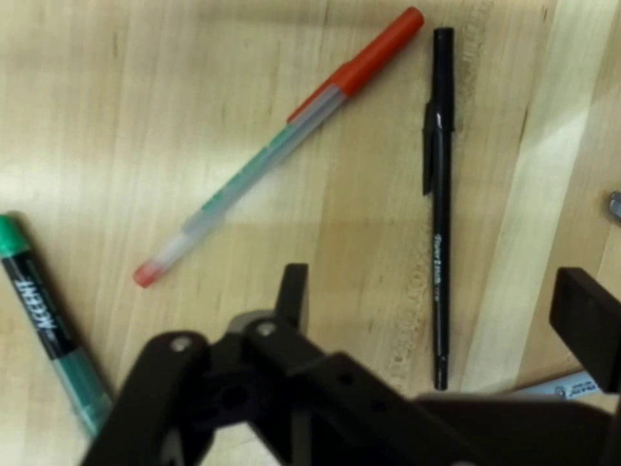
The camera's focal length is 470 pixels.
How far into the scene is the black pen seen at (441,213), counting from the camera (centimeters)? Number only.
19.9

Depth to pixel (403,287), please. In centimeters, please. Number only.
21.2

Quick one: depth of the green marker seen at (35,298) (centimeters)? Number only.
19.5

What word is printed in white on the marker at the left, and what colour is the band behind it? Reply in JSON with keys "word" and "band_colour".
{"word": "ACCENT", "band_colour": "black"}

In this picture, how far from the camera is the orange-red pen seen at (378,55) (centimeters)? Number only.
18.2

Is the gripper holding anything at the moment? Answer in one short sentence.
No, the gripper doesn't appear to be holding anything.

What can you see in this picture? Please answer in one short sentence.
A red-capped pen, a black pen, a green and black marker, part of a grey-blue item with writing on it, a bit of something at the right edge, and a black gripper over a wooden surface.

